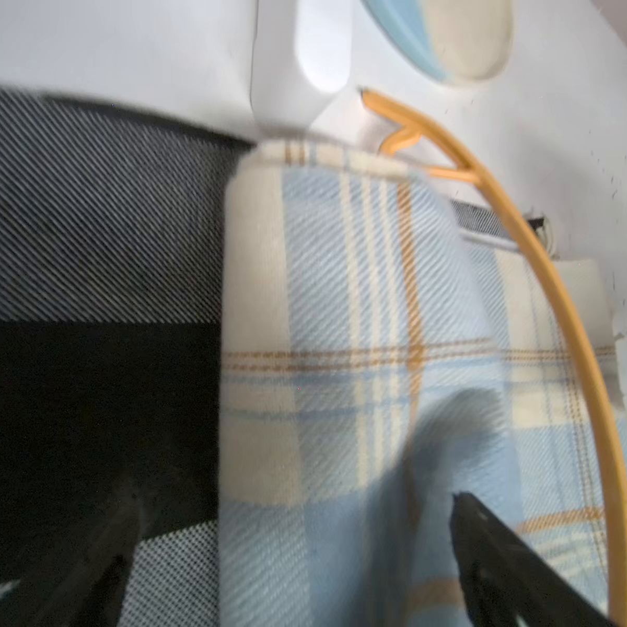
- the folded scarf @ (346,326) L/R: right
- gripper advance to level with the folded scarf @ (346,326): 4 centimetres
